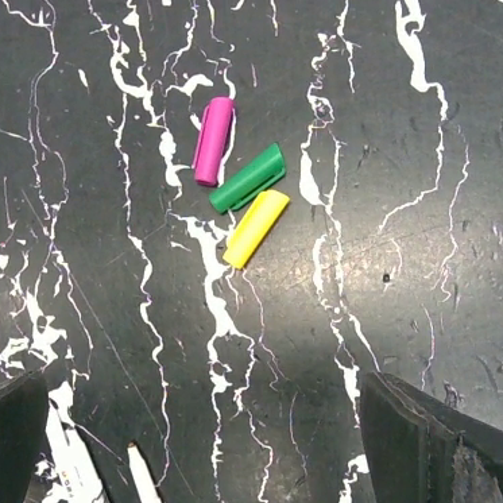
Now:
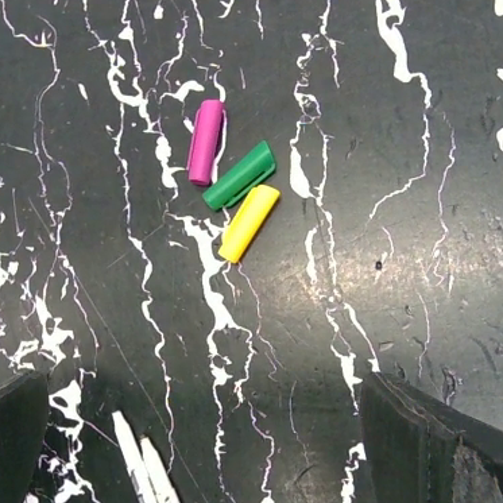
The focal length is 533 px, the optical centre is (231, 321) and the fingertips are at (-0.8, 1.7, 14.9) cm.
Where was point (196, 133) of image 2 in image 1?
[204, 131]
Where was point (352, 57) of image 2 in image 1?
[369, 62]
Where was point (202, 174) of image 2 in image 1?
[209, 175]
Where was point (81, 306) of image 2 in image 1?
[75, 305]
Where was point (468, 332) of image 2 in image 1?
[472, 349]
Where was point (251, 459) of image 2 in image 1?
[248, 468]
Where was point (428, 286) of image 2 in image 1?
[435, 302]
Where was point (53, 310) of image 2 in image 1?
[45, 308]
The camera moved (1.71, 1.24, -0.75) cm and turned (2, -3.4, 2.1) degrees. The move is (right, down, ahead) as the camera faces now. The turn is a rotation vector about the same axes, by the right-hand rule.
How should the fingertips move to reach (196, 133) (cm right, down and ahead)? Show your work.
In image 1: (204, 131)
Lens distortion: small
Corrected for the turn = (204, 131) rotated by (-2, 3.4, -2.1) degrees = (229, 153)
Disparity in x = 229 - 196 = 33 px
Pixels from centre = 229 - 231 = -2 px
Depth = (focal length * move right - pixels from centre * move ahead) / disparity = (533 * 1.71 - (-2) * (-0.75)) / 33 = (911.43 - 1.5) / 33 = 909.93 / 33 = 27.6 cm
Right of the camera = (x - centre x) * depth / focal length = (196 - 231) * 27.6 / 533 = -1.8 cm
Down from the camera = (y - centre y) * depth / focal length = (133 - 321) * 27.6 / 533 = -9.7 cm
From the fingertips = (right, down, depth) - fingertips = (-1.8, -9.7, 27.6) - (-0.8, 1.7, 14.9) = (-1.0, -11.4, 12.7) cm
Would closing now pinch that exact spot? no
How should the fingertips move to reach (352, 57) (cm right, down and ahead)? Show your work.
In image 1: (369, 62)
Lens distortion: small
Corrected for the turn = (369, 62) rotated by (-2, 3.4, -2.1) degrees = (391, 75)
Disparity in x = 391 - 352 = 39 px
Pixels from centre = 391 - 231 = 160 px
Depth = (focal length * move right - pixels from centre * move ahead) / disparity = (533 * 1.71 - 160 * (-0.75)) / 39 = (911.43 - (-120)) / 39 = 1031.43 / 39 = 26.4 cm
Right of the camera ≈ 6.1 cm
Down from the camera ≈ -13.3 cm
From the fingertips = (right, down, depth) - fingertips = (6.1, -13.3, 26.4) - (-0.8, 1.7, 14.9) = (6.9, -15.0, 11.5) cm
Would closing now pinch that exact spot? no
